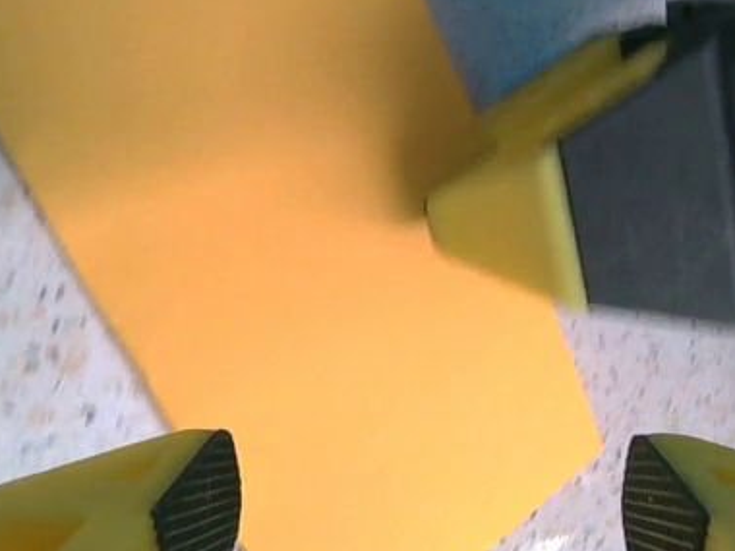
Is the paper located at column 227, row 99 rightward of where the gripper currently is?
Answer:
nope
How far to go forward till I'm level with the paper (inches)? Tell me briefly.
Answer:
Still 3.7 inches.
